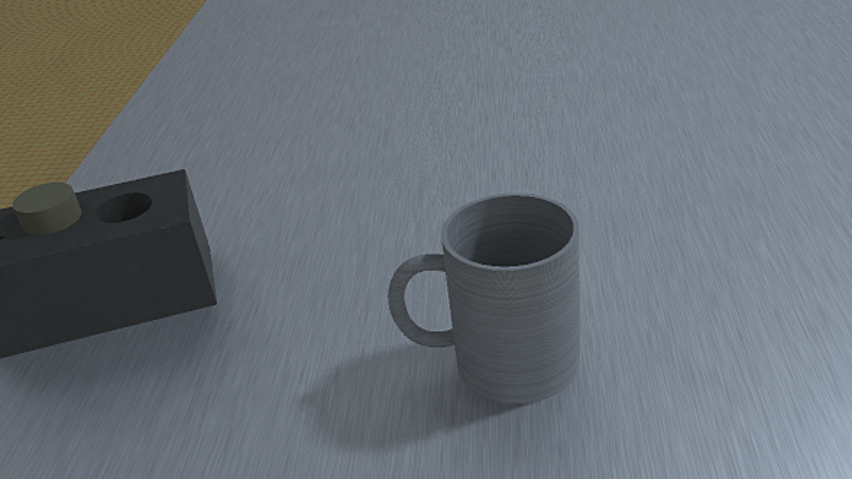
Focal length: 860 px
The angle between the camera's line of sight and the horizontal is 34 degrees.
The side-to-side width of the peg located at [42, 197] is 1.6 inches.
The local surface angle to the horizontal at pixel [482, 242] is 90 degrees.
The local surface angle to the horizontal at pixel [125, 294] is 90 degrees.
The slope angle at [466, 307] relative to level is 90 degrees.
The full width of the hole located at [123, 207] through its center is 1.6 inches.
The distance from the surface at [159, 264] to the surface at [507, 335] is 10.3 inches.
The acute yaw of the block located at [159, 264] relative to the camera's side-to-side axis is 15 degrees.
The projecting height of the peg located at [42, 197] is 0.7 inches.
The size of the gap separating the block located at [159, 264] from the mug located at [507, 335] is 6.4 inches.
